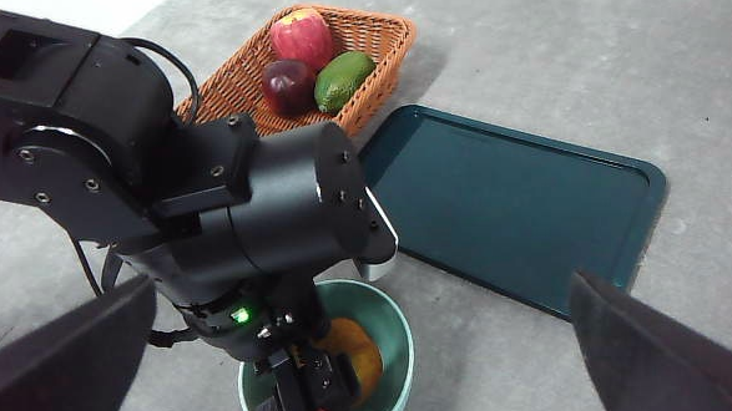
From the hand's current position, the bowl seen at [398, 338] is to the right.
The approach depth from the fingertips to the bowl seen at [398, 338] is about 8.4 in.
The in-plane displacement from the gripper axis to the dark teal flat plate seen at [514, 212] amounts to 5.1 in right and 5.8 in down.
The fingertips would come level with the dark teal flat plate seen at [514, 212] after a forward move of 12.9 in.
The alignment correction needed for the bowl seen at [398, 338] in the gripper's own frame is 1.0 in right and 7.3 in down.
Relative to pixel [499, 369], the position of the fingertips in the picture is higher.
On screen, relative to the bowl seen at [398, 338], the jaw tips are higher.
